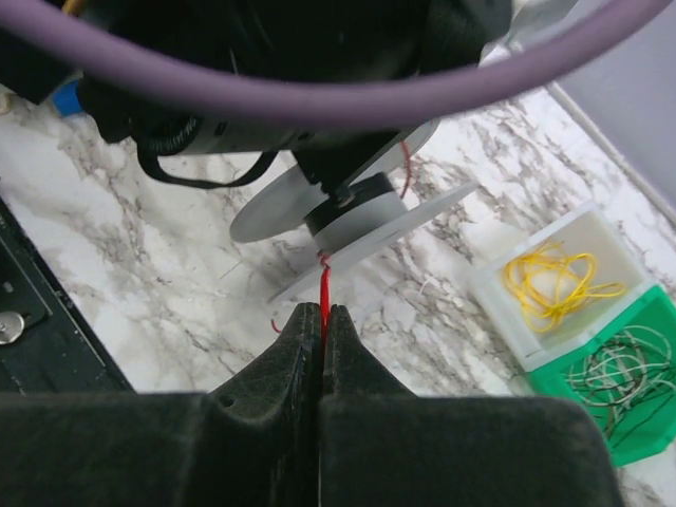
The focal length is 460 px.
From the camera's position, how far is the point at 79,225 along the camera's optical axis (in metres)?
0.458

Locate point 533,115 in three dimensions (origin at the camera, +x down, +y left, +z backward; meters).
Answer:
(-0.207, -0.294, -0.682)

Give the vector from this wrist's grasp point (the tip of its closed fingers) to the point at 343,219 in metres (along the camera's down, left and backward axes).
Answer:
(-0.046, -0.008, -0.200)

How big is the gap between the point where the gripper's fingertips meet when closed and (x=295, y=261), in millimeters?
353

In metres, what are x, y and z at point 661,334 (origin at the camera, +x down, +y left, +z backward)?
(0.094, -0.376, -0.522)

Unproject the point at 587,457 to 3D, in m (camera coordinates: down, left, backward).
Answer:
(0.014, -0.017, -0.030)

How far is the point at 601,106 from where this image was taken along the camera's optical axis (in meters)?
0.697

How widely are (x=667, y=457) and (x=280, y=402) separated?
637 millimetres

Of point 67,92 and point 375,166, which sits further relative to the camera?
point 67,92

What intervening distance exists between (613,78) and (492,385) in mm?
493

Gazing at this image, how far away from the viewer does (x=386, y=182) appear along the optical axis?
371mm

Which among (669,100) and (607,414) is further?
(669,100)

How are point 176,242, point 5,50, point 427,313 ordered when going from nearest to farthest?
point 5,50
point 176,242
point 427,313

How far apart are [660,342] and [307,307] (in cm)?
55.1

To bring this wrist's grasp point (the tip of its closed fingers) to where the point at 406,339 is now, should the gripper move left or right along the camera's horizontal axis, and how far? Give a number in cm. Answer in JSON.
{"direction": "right", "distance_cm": 7.8}

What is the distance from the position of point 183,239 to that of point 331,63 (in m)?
0.395

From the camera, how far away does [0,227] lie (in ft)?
1.439

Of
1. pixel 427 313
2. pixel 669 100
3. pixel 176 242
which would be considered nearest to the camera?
pixel 176 242

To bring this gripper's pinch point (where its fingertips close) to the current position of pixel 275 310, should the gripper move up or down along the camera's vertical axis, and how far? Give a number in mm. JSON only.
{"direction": "down", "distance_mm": 39}

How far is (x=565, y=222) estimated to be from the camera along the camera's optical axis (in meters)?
0.514

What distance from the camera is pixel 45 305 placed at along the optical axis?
423 mm

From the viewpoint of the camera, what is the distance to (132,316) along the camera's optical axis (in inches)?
17.26

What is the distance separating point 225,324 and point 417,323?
0.679ft

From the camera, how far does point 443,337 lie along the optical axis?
20.06 inches

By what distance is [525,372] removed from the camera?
519mm

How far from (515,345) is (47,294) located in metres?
0.473

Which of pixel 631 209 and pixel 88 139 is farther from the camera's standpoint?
pixel 631 209
